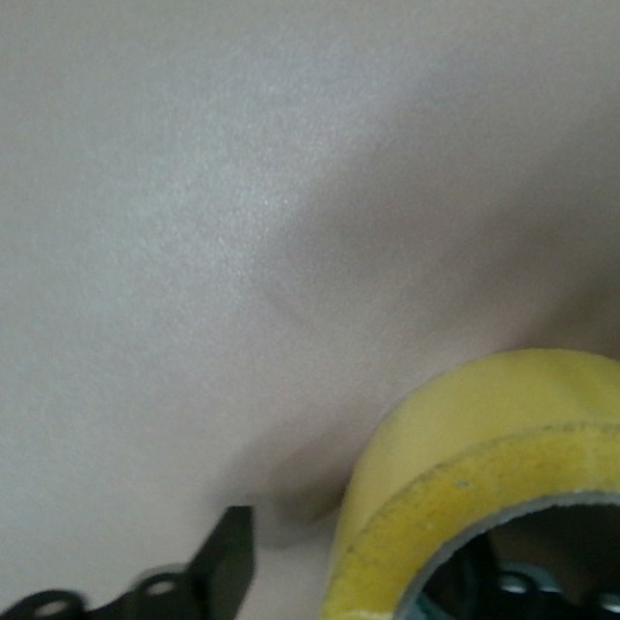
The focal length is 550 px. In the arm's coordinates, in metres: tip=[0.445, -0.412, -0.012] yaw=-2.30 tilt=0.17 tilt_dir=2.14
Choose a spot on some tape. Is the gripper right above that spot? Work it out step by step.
Tape: at (532, 432)
Going straight down, the gripper lands at: (351, 532)
Gap right in the picture ≈ 0.040 m
Gap up in the picture ≈ 0.057 m
Picture right, in the arm's axes = (cos(yaw), sin(yaw)) = (cos(-2.30), sin(-2.30)) = (-0.666, -0.746)
Picture up, in the arm's axes = (-sin(yaw), cos(yaw)) = (0.746, -0.666)
Move = gap right × picture right + gap up × picture up = 0.040 × (-0.666, -0.746) + 0.057 × (0.746, -0.666) = (0.016, -0.068) m
Target = tip + move = (0.445, -0.412) + (0.016, -0.068) = (0.461, -0.480) m
Length of the move = √(0.016² + (-0.068)²) = 0.070 m
Lined up (within 0.02 m)? 0.070 ≥ 0.02, so no
